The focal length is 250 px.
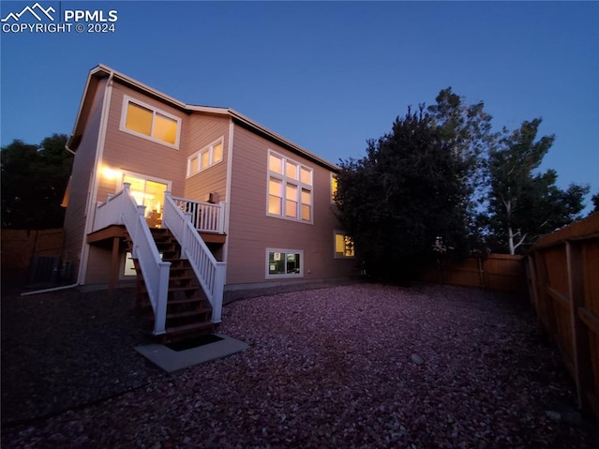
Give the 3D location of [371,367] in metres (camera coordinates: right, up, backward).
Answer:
(1.05, -2.09, -3.58)

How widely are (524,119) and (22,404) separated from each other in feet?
88.7

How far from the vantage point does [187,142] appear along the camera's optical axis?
10.9 m

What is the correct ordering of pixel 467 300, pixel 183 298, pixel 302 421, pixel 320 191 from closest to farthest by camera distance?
pixel 302 421 → pixel 183 298 → pixel 467 300 → pixel 320 191

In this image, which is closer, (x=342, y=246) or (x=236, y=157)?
(x=236, y=157)

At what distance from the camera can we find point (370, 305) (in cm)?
726

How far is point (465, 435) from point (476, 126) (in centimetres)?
2270

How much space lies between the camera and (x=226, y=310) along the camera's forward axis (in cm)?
610

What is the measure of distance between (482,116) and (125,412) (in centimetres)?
2489

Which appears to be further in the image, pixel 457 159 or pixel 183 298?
pixel 457 159

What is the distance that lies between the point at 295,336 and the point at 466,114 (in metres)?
22.3

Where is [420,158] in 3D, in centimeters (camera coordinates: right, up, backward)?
(452, 245, -918)

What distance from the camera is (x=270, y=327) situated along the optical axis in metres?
5.14

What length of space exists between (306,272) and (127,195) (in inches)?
290

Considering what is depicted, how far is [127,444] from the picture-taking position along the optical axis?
6.83ft

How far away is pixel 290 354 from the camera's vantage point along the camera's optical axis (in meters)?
3.93

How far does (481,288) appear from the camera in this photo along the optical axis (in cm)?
1111

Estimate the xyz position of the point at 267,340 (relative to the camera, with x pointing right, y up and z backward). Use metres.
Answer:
(-0.59, -2.13, -4.48)

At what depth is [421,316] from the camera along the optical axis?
6347 mm

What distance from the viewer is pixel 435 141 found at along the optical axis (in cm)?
997

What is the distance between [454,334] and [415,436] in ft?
11.8

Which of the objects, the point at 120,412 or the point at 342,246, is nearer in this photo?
the point at 120,412

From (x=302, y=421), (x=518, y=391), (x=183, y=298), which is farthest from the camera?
(x=183, y=298)
